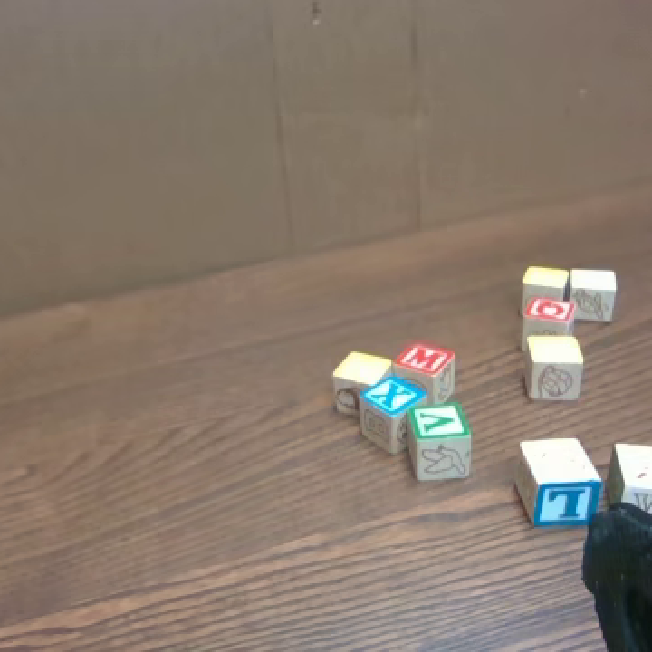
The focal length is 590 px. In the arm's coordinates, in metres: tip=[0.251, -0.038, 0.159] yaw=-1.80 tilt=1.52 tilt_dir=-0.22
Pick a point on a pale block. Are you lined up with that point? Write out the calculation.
Pale block: pixel (556, 477)
Spot straight below the gripper: below the picture
Error right in the picture: about 0.120 m
Error up in the picture: about 0.145 m
Picture right, in the arm's axes = (cos(yaw), sin(yaw)) = (cos(-1.80), sin(-1.80)) = (-0.227, -0.974)
Picture up, in the arm's axes = (-sin(yaw), cos(yaw)) = (0.974, -0.227)
Move = error right * picture right + error up * picture up = 0.120 * (-0.227, -0.974) + 0.145 * (0.974, -0.227) = (0.114, -0.150) m
Target = tip + move = (0.251, -0.038) + (0.114, -0.150) = (0.365, -0.188) m
Length of the move = sqrt(0.114^2 + (-0.150)^2) = 0.188 m
Lined up (within 0.02 m)? 0.188 >= 0.02, so no
